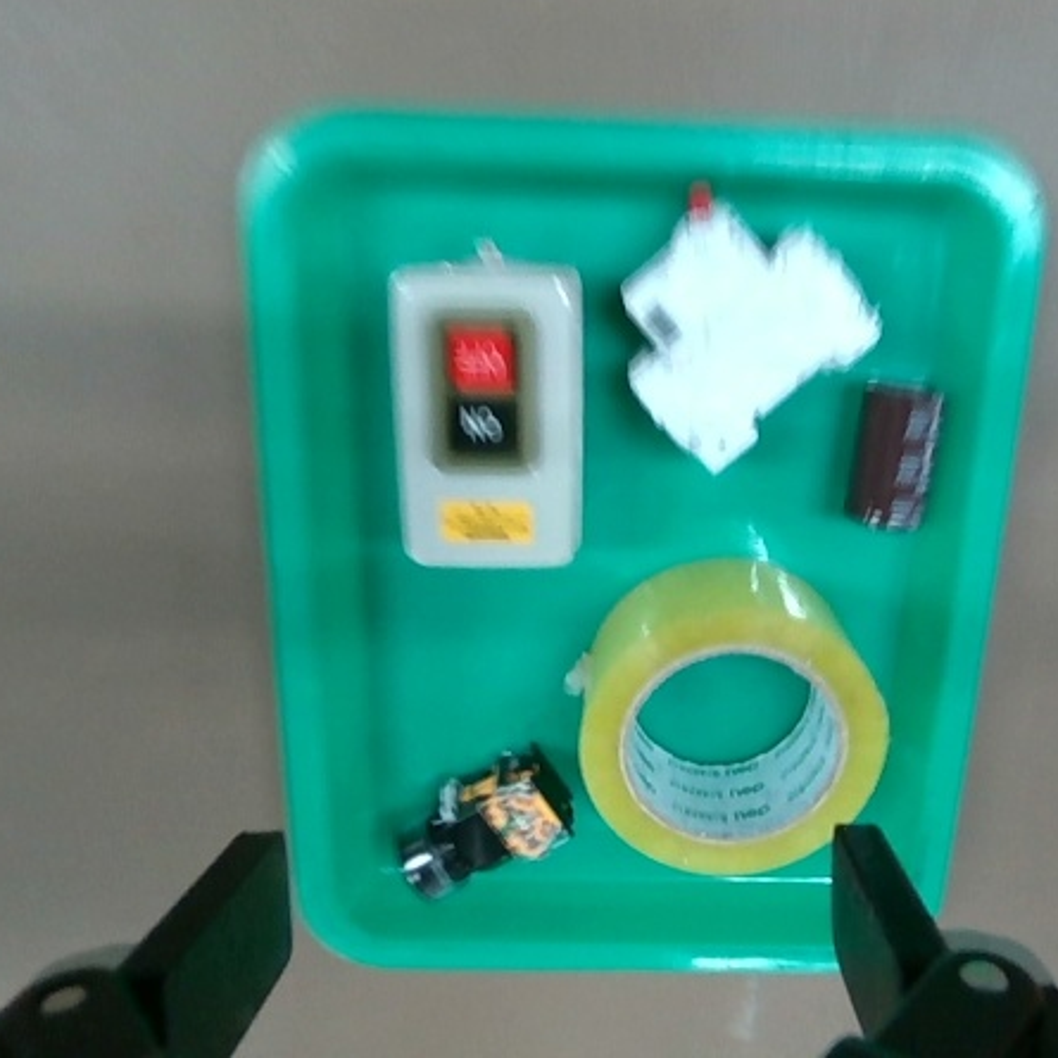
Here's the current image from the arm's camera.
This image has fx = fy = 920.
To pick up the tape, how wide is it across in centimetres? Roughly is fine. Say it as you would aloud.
Eleven centimetres

